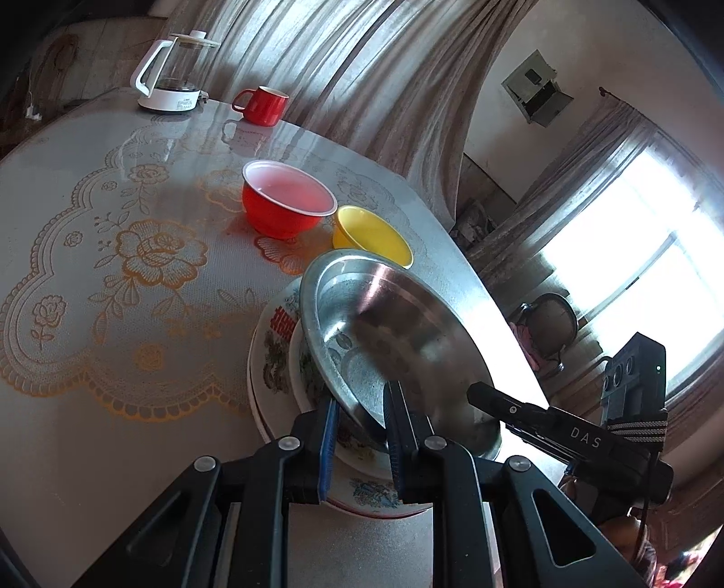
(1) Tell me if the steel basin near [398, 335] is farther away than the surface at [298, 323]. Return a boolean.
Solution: True
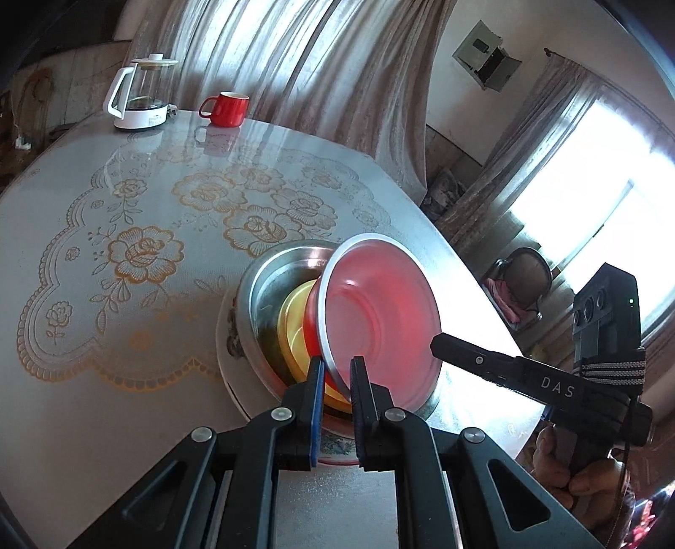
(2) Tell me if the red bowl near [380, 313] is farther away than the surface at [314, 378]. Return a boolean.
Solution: True
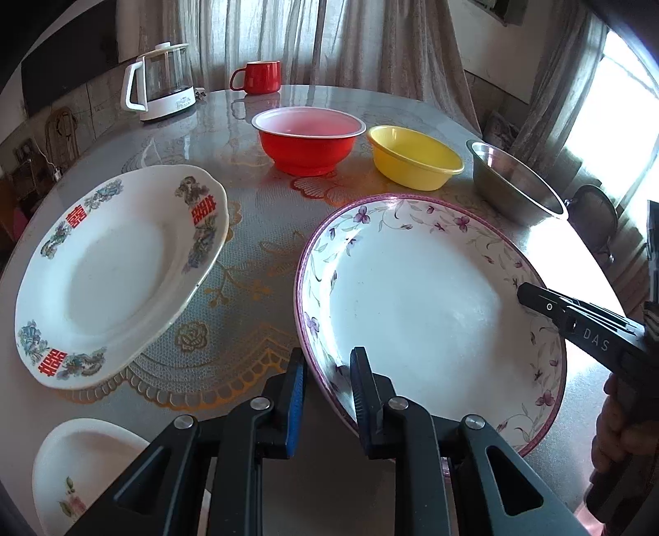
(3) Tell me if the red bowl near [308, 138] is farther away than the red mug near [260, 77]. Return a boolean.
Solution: False
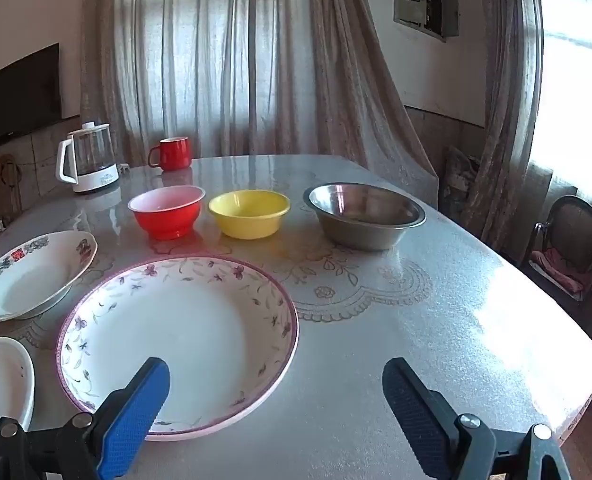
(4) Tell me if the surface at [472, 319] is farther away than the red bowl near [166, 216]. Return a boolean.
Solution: False
